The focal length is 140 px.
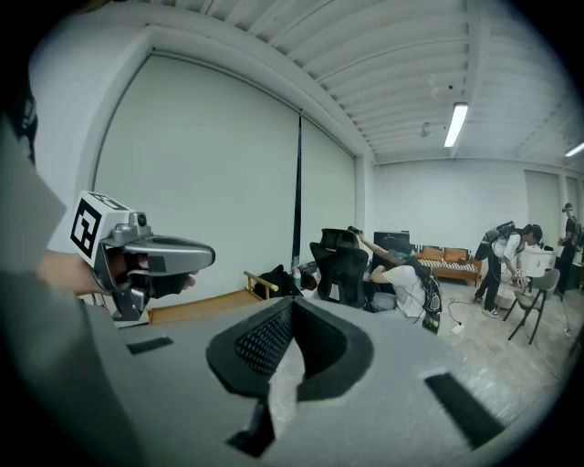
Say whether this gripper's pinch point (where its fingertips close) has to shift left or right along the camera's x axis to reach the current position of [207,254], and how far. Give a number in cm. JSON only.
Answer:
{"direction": "left", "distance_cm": 10.2}

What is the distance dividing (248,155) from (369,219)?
275.4 cm

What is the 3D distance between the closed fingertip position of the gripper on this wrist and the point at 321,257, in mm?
1184

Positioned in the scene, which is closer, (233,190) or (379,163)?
(233,190)

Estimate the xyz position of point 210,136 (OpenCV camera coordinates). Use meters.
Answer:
(-0.652, -0.714, 0.857)

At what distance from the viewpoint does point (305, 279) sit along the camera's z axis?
1494mm

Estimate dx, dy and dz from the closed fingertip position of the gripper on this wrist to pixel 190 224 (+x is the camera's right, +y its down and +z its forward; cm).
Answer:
(-71.9, -7.8, 72.4)

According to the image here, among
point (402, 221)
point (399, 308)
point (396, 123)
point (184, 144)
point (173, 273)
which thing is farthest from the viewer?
point (402, 221)

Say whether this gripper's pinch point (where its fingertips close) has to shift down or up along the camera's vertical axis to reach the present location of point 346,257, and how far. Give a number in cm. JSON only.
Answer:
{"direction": "down", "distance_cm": 17.6}

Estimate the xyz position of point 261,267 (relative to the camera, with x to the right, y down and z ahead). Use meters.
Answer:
(-0.321, 0.381, 1.293)

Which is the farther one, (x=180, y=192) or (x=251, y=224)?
(x=251, y=224)

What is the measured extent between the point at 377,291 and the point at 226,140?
2026 millimetres

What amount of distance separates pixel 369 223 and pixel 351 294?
2.183 m

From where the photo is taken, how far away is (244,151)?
3.548 ft

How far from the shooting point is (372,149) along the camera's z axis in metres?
2.832

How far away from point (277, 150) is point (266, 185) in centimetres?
42.8

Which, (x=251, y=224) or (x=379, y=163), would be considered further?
(x=379, y=163)

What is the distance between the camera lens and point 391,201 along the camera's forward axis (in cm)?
308.5

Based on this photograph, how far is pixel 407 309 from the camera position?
90.4cm

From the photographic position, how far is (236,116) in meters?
0.977

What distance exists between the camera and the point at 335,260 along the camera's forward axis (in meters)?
1.132

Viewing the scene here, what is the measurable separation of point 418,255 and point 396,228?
2.786ft

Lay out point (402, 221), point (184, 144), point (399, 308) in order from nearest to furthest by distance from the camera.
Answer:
1. point (184, 144)
2. point (399, 308)
3. point (402, 221)

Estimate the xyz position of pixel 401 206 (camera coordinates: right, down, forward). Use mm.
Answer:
(2659, -542, 2909)

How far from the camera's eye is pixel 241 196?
1.105 meters

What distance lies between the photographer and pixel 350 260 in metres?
1.013

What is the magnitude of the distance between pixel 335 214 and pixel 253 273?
5.064 ft
